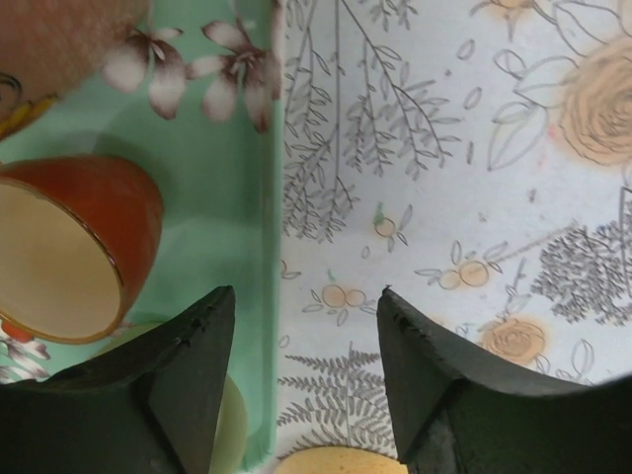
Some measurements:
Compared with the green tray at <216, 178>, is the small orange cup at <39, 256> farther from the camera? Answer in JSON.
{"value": false}
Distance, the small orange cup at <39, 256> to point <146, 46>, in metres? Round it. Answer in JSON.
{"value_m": 0.08}
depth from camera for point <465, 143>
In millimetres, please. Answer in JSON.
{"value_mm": 149}
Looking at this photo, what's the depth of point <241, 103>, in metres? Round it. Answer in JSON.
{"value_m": 0.15}
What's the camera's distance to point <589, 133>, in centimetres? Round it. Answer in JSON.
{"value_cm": 14}
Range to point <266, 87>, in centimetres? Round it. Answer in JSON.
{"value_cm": 15}
